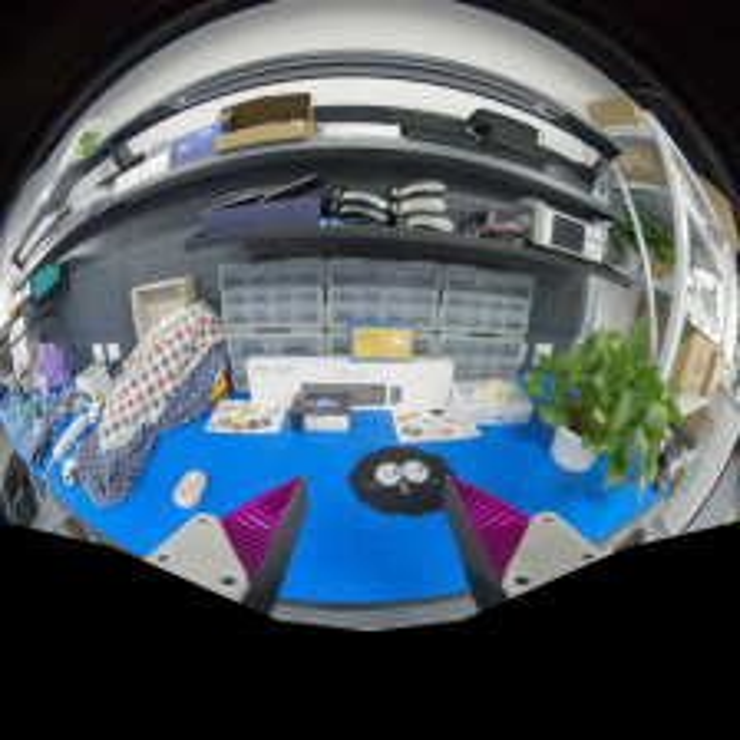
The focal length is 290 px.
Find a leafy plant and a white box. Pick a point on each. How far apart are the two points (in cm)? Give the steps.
Leafy plant: pixel (606, 391), depth ≈ 38.8 cm
White box: pixel (272, 381), depth ≈ 73.2 cm
Offset in the image plane ≈ 68.3 cm
Depth offset = 73.2 − 38.8 = 34.4 cm
Straight-line distance = √(offset in the image plane² + depth offset²) = √(68.3² + 34.4²) = 76.5 cm
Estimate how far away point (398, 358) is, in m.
0.72
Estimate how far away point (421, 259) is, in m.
0.83
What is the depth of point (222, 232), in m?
0.56
